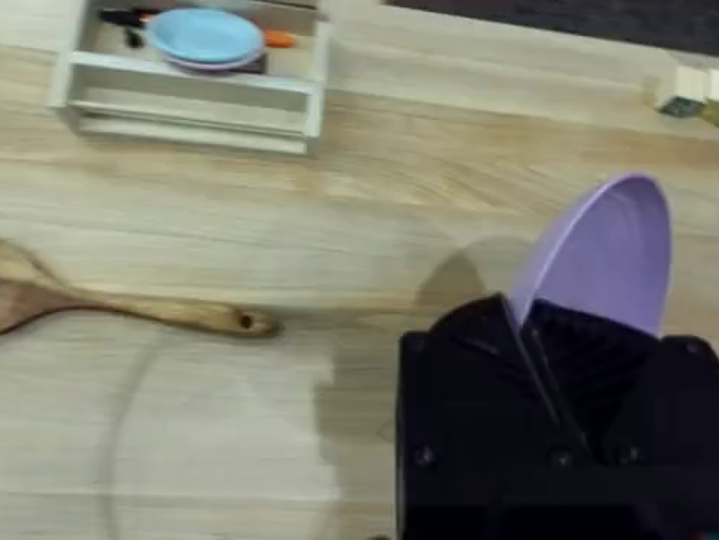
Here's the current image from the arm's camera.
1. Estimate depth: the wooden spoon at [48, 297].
393 mm
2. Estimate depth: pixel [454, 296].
431 mm
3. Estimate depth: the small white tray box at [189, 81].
413 mm
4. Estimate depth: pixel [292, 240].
429 mm
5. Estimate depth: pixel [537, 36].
492 mm
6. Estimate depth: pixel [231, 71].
416 mm
